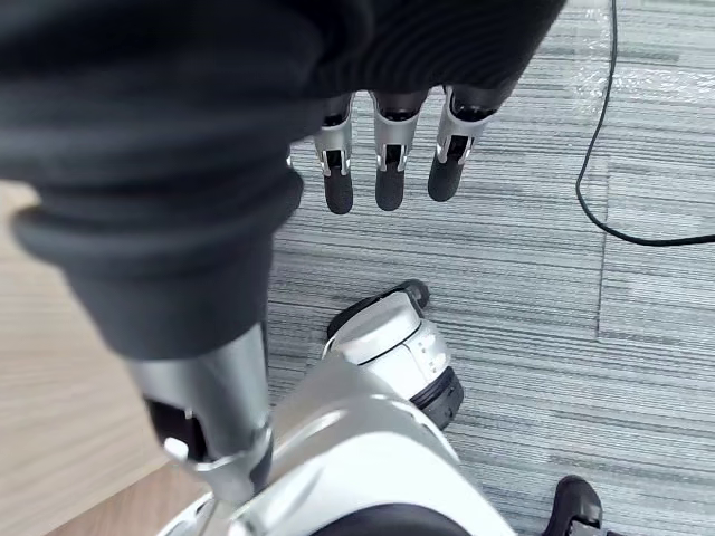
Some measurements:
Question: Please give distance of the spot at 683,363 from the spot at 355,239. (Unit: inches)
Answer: Around 22.4 inches.

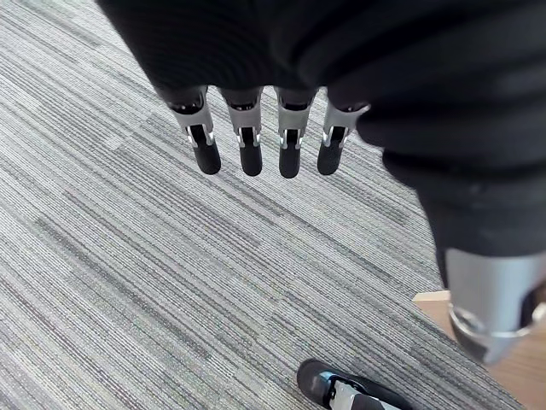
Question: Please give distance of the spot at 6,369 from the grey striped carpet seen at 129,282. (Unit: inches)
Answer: Around 9.4 inches.

